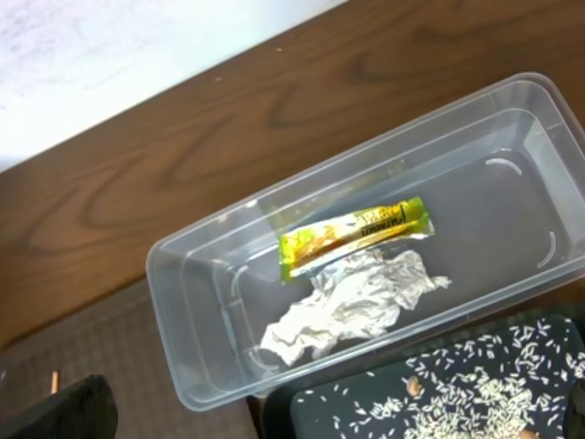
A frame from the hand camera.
For the black tray @ (345, 376), what's the left/right correction for the gripper in centimetres?
Answer: 0.8 cm right
Quick check: fingertips to the black tray @ (345, 376), along the approach axis, how far?
a. 116.5 cm
b. 53.2 cm
c. 24.3 cm
d. 255.4 cm
Answer: c
